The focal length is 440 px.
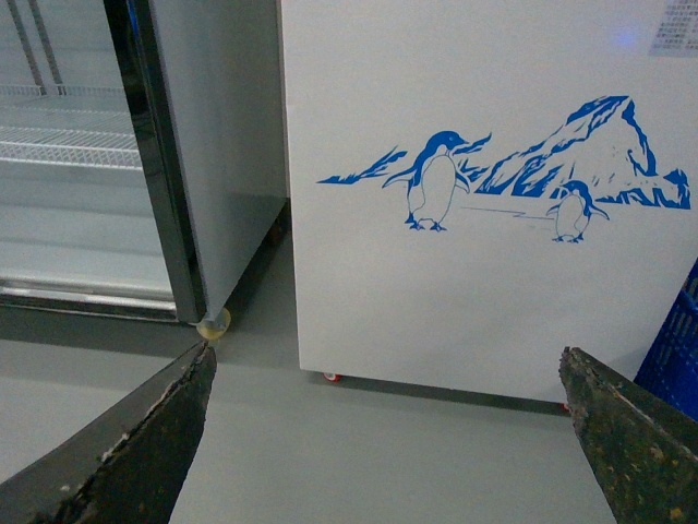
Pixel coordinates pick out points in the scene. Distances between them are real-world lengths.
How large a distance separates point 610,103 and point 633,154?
0.06m

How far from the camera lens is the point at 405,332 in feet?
2.09

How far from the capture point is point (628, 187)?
486mm

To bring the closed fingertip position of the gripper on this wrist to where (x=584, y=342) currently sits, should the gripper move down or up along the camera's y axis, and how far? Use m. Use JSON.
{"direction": "down", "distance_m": 0.081}

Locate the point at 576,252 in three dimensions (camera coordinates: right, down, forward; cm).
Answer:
(28.2, -1.9, 53.5)

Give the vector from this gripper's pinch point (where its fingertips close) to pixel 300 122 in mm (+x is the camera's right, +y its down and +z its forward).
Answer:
(-64, -189, 399)

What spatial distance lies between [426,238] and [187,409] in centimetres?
49.1

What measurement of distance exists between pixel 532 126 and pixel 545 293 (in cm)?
22.1

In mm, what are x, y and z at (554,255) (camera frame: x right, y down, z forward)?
(258, -16, 543)

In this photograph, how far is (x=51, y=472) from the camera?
0.06 m

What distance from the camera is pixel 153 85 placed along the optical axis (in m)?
0.53

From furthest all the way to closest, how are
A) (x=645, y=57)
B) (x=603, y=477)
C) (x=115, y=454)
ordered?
1. (x=645, y=57)
2. (x=603, y=477)
3. (x=115, y=454)

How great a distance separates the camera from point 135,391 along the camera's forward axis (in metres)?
0.08

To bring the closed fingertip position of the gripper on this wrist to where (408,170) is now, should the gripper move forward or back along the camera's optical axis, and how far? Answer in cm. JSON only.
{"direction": "forward", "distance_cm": 41.3}

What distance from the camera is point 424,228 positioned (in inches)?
21.55

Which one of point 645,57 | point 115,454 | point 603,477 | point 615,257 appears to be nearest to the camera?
point 115,454

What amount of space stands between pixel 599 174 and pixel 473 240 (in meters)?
0.16

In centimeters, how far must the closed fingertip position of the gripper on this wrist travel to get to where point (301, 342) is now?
59.5

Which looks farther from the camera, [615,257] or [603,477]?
[615,257]

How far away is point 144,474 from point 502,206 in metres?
0.51

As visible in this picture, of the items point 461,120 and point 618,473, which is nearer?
point 618,473

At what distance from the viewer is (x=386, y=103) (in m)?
0.48

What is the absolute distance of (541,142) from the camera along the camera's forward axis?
18.74 inches

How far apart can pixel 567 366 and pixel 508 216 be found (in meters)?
0.46

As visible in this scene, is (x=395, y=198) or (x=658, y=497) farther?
(x=395, y=198)

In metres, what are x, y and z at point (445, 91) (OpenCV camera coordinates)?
(0.103, -0.189, 0.462)

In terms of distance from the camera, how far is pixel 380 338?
653mm
